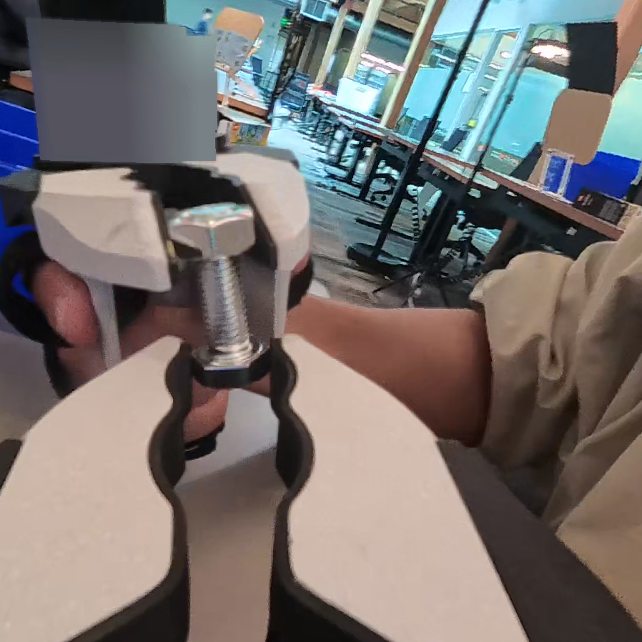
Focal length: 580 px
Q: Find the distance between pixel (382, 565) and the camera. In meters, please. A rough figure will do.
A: Estimated at 0.07 m.
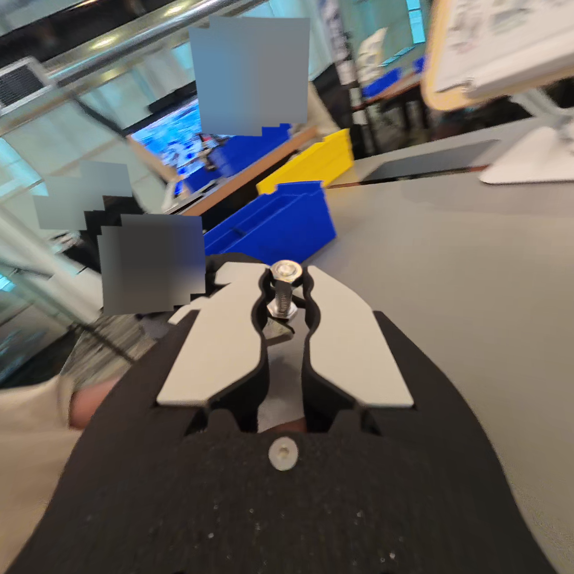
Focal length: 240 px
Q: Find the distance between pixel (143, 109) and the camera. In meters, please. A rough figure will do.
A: Estimated at 4.02 m.
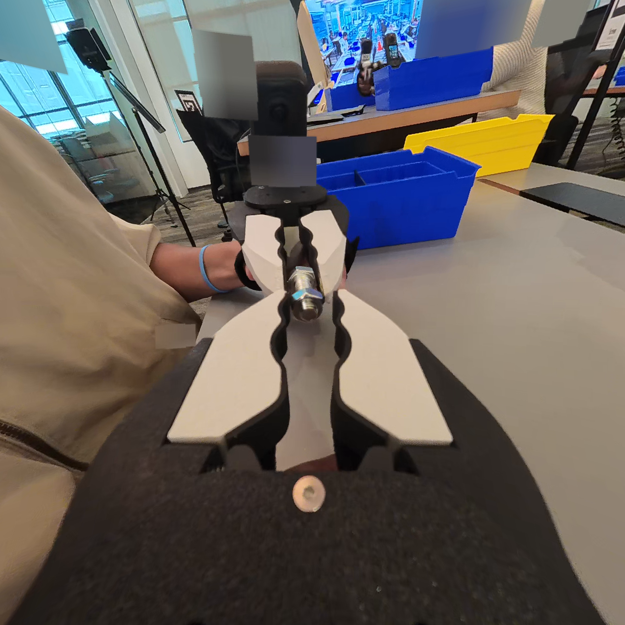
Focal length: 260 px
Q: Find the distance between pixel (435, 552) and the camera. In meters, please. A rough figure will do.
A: Estimated at 0.04 m.
